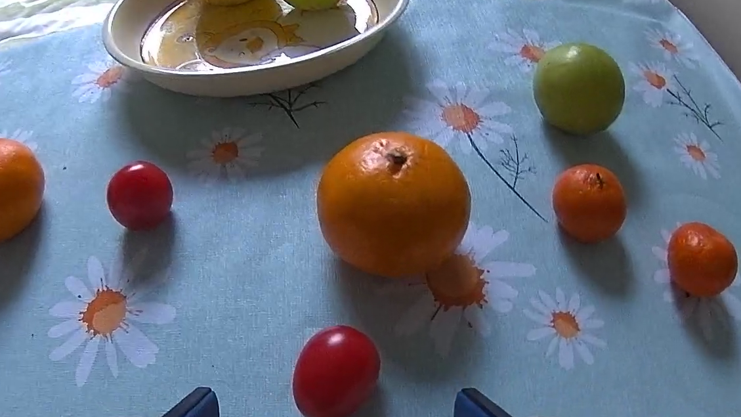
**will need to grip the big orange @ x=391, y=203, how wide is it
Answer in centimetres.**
5.8 centimetres

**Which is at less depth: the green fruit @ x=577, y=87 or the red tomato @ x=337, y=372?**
the red tomato

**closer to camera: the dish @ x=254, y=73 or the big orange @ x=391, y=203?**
the big orange

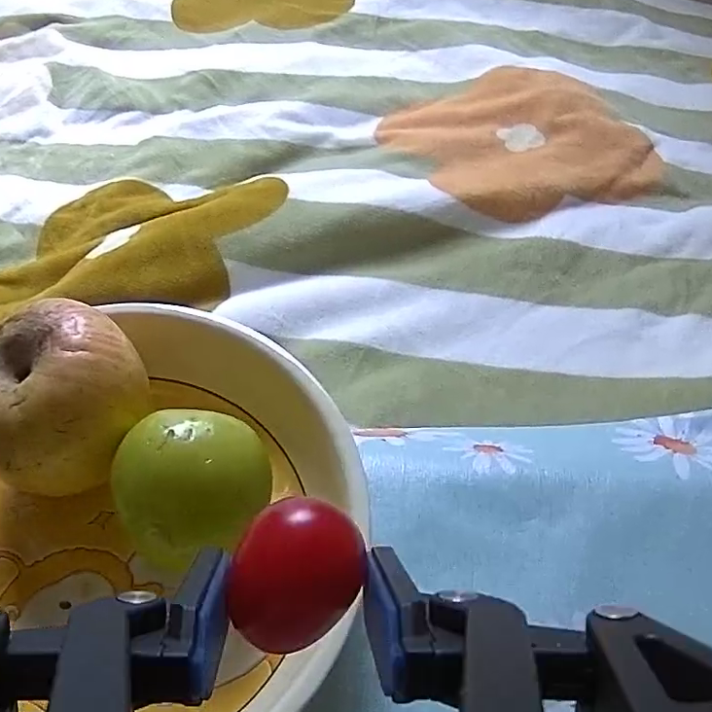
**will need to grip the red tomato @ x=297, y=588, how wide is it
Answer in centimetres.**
2.4 centimetres

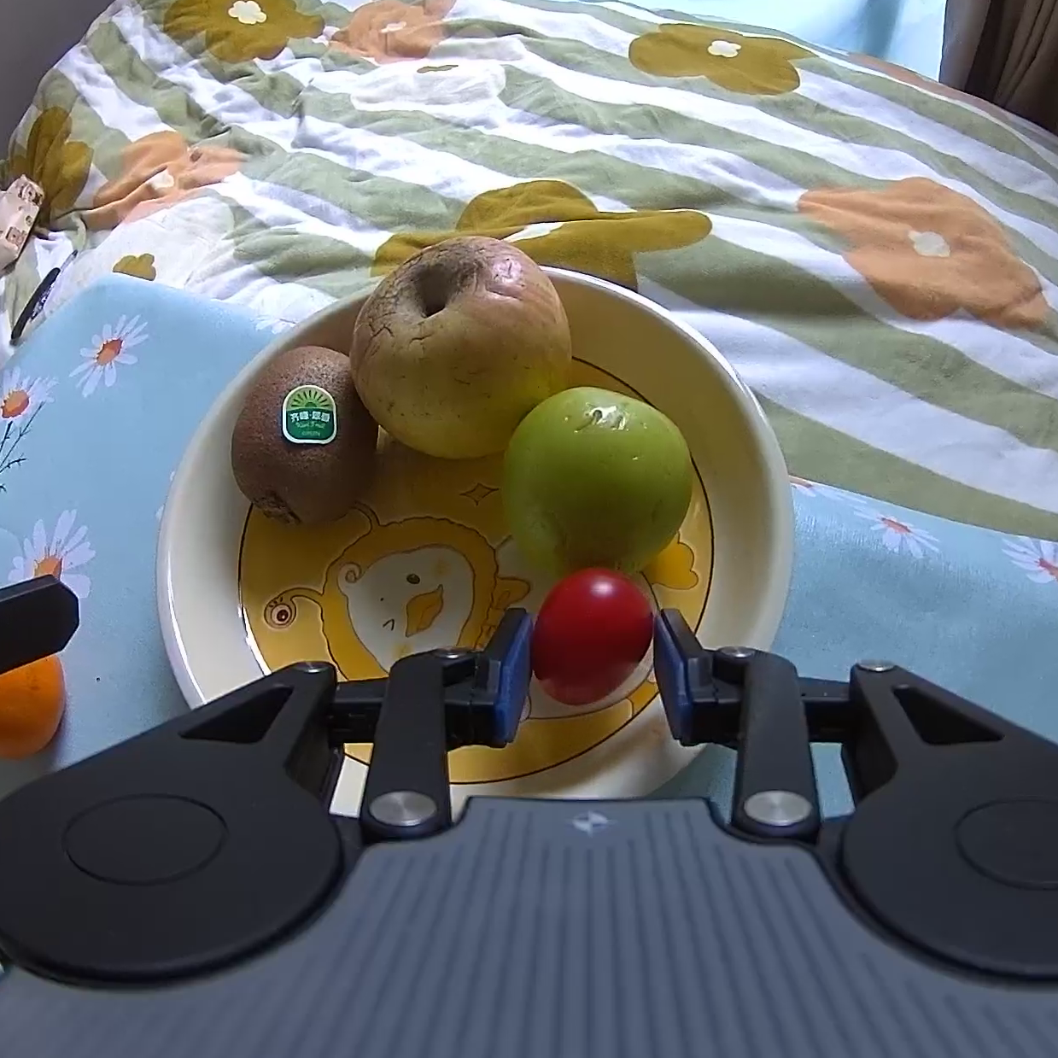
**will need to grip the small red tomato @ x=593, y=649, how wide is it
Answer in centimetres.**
2.4 centimetres

